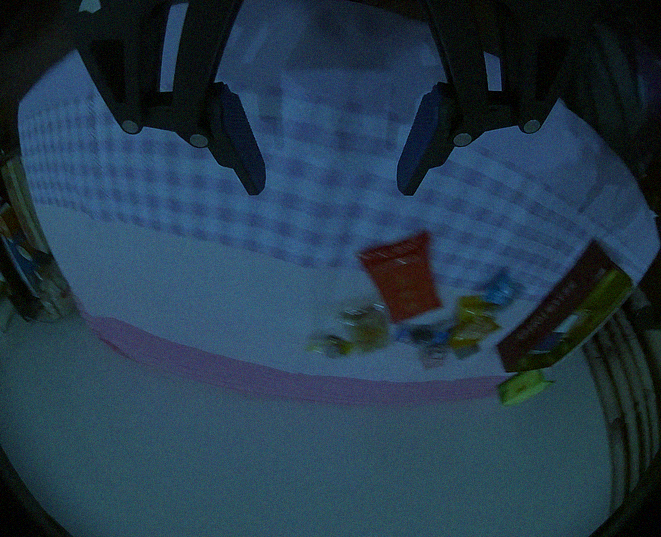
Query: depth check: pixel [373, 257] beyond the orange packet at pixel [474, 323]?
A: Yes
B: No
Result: B
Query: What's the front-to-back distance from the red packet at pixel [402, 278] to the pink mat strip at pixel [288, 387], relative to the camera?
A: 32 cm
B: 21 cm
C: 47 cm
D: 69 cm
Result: B
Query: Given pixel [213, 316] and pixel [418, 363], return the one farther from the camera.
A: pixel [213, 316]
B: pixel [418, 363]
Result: B
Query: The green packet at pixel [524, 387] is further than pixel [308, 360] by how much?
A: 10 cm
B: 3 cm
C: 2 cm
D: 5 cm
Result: D
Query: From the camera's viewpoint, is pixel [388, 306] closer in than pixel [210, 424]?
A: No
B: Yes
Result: B
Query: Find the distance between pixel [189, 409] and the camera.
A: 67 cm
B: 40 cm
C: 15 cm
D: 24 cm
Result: B
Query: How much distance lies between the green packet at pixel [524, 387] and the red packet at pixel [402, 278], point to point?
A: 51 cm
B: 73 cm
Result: A
